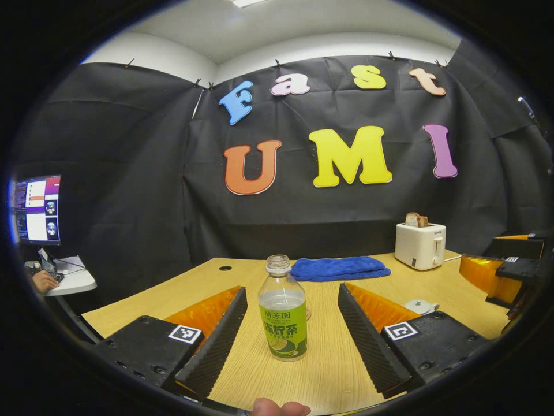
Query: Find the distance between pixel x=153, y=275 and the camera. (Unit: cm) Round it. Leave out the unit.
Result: 77
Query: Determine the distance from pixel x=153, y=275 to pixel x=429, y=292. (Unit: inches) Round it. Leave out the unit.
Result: 46
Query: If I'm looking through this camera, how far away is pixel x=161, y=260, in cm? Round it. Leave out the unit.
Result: 83
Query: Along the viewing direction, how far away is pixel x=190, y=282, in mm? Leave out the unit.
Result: 562
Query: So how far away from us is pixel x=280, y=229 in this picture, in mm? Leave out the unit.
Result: 836
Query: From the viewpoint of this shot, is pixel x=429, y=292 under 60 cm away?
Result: Yes
